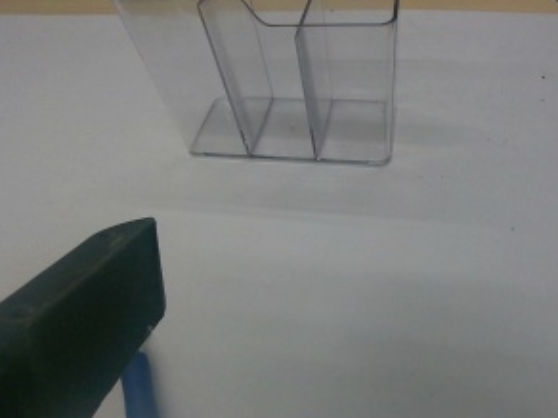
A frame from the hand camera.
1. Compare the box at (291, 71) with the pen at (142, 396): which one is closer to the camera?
The pen.
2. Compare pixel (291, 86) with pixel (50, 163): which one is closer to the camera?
Pixel (291, 86).
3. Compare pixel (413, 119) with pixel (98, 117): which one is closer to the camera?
Pixel (413, 119).
